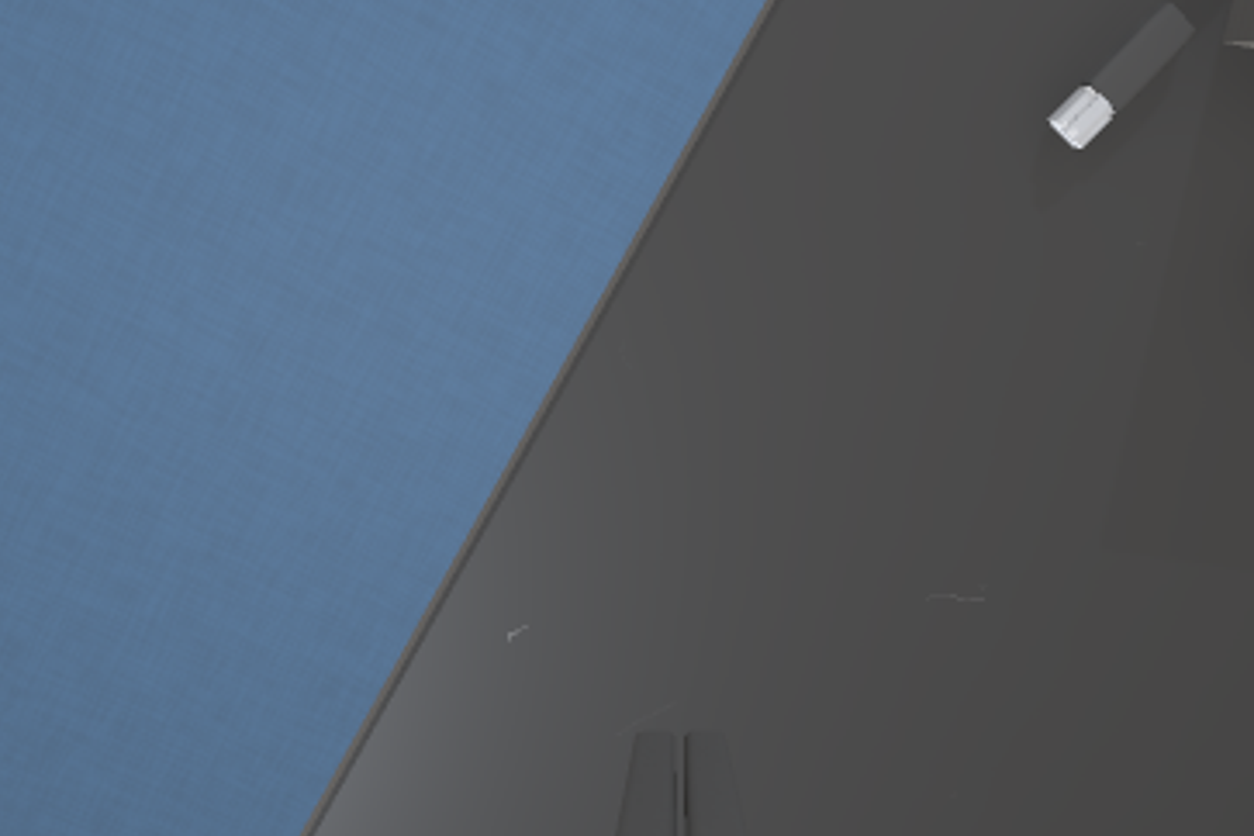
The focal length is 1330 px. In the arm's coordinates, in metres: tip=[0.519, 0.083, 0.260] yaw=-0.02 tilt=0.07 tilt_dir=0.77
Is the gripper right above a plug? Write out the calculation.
Plug: at (1124, 74)
Spot straight below the gripper: (629, 260)
Gap right in the picture ≈ 0.149 m
Gap up in the picture ≈ 0.057 m
Picture right, in the arm's axes = (cos(yaw), sin(yaw)) = (cos(-0.02), sin(-0.02)) = (1.000, -0.020)
Picture up, in the arm's axes = (-sin(yaw), cos(yaw)) = (0.020, 1.000)
Move = gap right × picture right + gap up × picture up = 0.149 × (1.000, -0.020) + 0.057 × (0.020, 1.000) = (0.150, 0.054) m
Goal = tip + move = (0.519, 0.083) + (0.150, 0.054) = (0.669, 0.137) m
Length of the move = √(0.150² + 0.054²) = 0.159 m
Lined up (within 0.02 m)? 0.159 ≥ 0.02, so no
